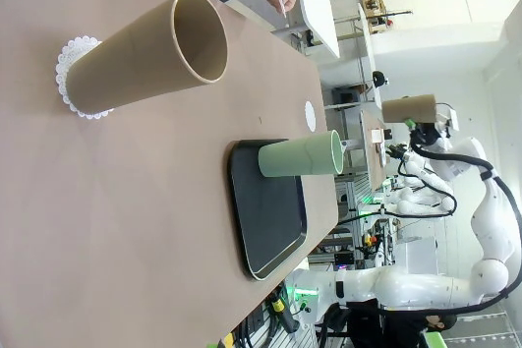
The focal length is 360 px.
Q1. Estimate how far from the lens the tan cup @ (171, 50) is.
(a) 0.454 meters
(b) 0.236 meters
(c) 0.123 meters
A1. b

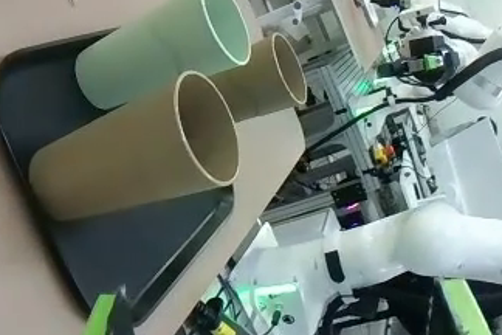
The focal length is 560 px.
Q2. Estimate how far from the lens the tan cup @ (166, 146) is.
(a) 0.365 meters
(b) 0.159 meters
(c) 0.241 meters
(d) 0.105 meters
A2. a

